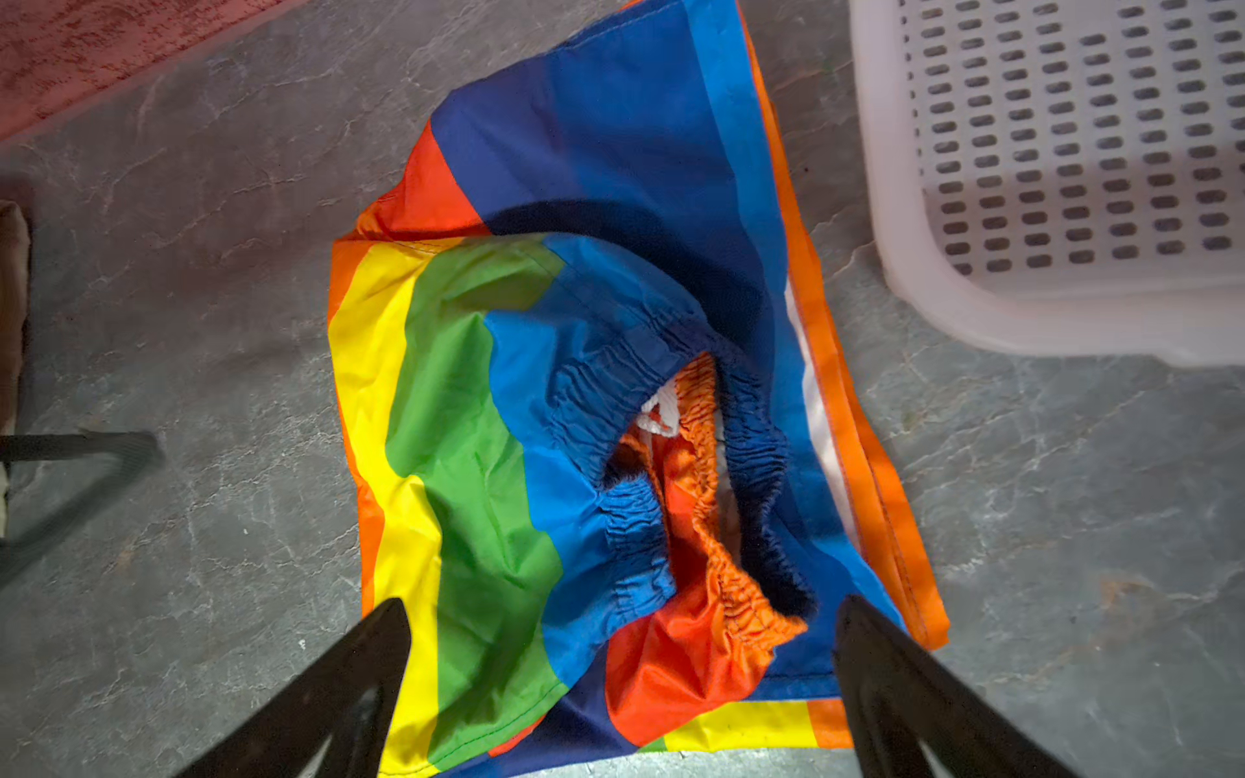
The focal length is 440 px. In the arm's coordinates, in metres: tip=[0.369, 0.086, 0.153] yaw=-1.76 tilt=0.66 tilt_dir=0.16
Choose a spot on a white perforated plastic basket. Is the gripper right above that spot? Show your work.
White perforated plastic basket: pixel (1052, 120)
Spot straight below the gripper: (659, 551)
Error right in the image ≈ 0.178 m
Error up in the image ≈ 0.173 m
Image right, in the arm's axes = (cos(yaw), sin(yaw)) = (cos(-1.76), sin(-1.76)) = (-0.188, -0.982)
Image up, in the arm's axes = (-sin(yaw), cos(yaw)) = (0.982, -0.188)
Move = error right * image right + error up * image up = 0.178 * (-0.188, -0.982) + 0.173 * (0.982, -0.188) = (0.136, -0.207) m
New position = tip + move = (0.369, 0.086) + (0.136, -0.207) = (0.505, -0.121) m
Length of the move = sqrt(0.136^2 + (-0.207)^2) = 0.248 m
Lined up (within 0.02 m)? 0.248 >= 0.02, so no
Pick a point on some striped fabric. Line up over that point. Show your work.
Striped fabric: pixel (555, 563)
Spot straight below the gripper: (659, 551)
Error right in the image ≈ -0.041 m
Error up in the image ≈ -0.006 m
Image right, in the arm's axes = (cos(yaw), sin(yaw)) = (cos(-1.76), sin(-1.76)) = (-0.188, -0.982)
Image up, in the arm's axes = (-sin(yaw), cos(yaw)) = (0.982, -0.188)
Move = error right * image right + error up * image up = -0.041 * (-0.188, -0.982) + (-0.006) * (0.982, -0.188) = (0.002, 0.041) m
New position = tip + move = (0.369, 0.086) + (0.002, 0.041) = (0.371, 0.127) m
Length of the move = sqrt(0.002^2 + 0.041^2) = 0.041 m
Already lined up (within 0.02 m)? 0.041 >= 0.02, so no
